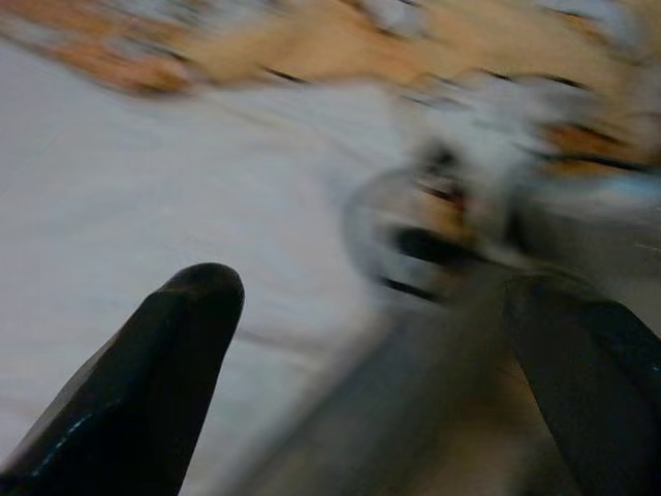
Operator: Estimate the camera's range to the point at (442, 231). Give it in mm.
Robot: Approximately 385 mm.
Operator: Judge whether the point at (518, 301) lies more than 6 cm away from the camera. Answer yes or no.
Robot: Yes.
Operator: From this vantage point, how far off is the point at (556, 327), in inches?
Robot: Approximately 3.1 in.
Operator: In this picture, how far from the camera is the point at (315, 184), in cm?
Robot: Approximately 40.3 cm.
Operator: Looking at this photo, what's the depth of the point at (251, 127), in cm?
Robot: Approximately 48.5 cm.
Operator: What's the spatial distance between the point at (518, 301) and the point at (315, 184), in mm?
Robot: Approximately 322 mm.
